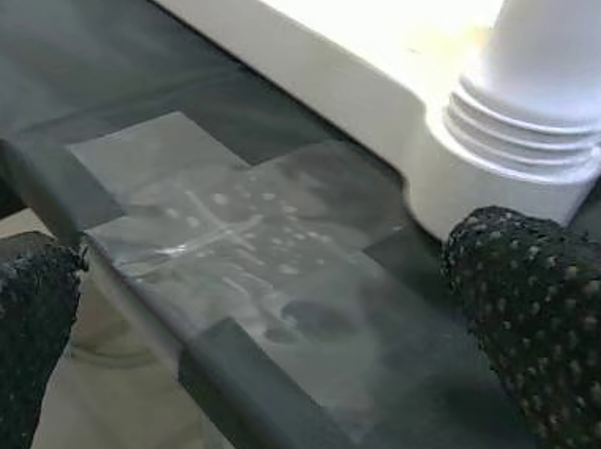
Operator: If I'm looking through this camera, how far away is the spot at pixel <238, 382>? Measure in meters.
Robot: around 0.167 metres
Operator: What's the camera depth reading for the spot at pixel <388, 126>? Measure in meters.
Robot: around 0.247 metres
Operator: Estimate how far from the lens the spot at pixel <182, 41> is. Measure in meters.
Robot: around 0.322 metres
Operator: Which is at a greater distance from the camera, the spot at pixel <33, 126> or the spot at pixel <117, 427>?
Robot: the spot at pixel <117, 427>
Operator: Give me the depth of the spot at pixel <511, 246>. Measure in meters.
Robot: around 0.094 metres
Operator: In the actual world, the spot at pixel <238, 382> is how far from the spot at pixel <117, 427>? Measure in meters.
Robot: around 0.785 metres
Operator: Give the 3D distance separating the spot at pixel <33, 126> and the spot at pixel <182, 41>. Measure in meters.
Robot: around 0.108 metres
Operator: From this vantage point, how far off is the spot at pixel <346, 326>? Measure in meters.
Robot: around 0.188 metres
